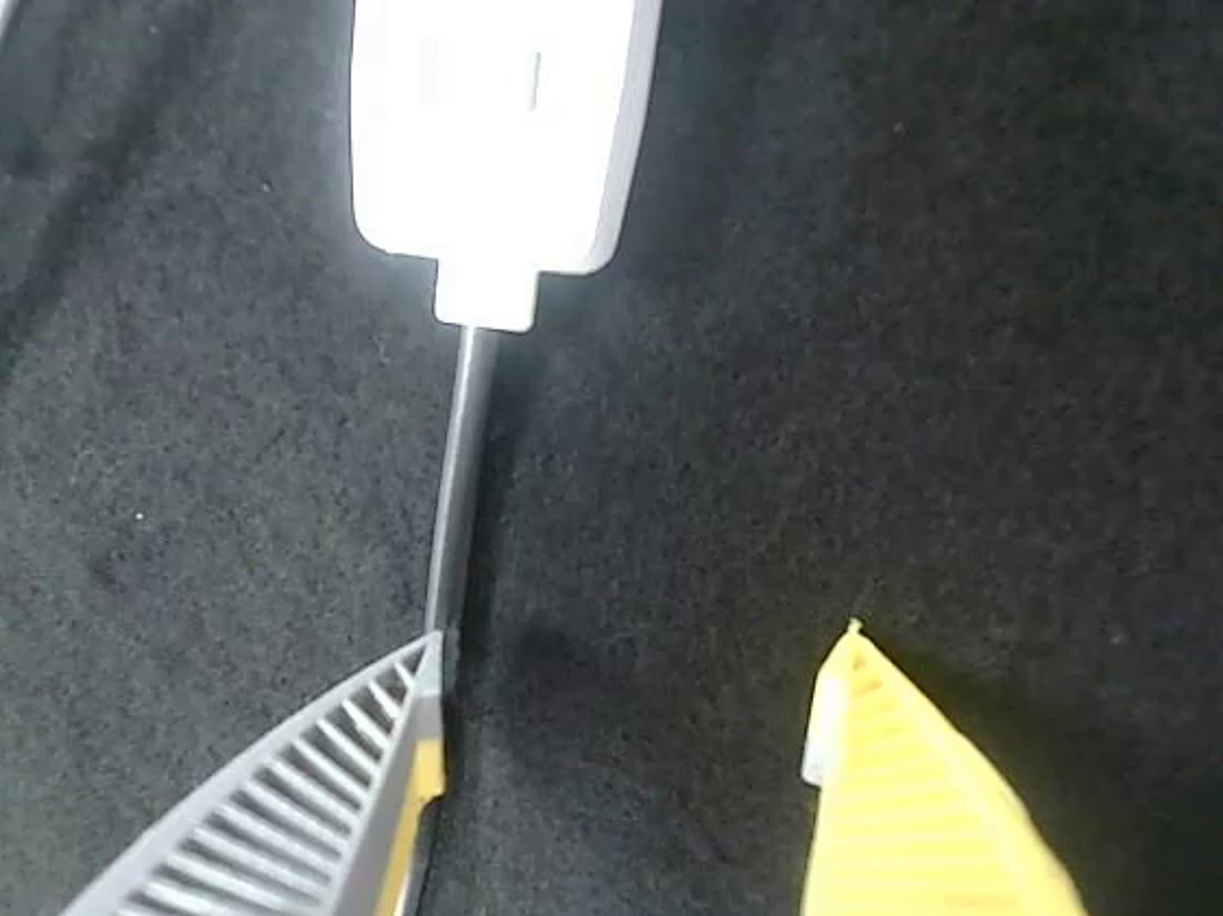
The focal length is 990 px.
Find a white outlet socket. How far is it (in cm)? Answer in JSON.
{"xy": [495, 121], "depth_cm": 10.6}
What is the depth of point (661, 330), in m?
0.120
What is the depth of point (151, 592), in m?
0.144
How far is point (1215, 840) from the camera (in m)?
0.110
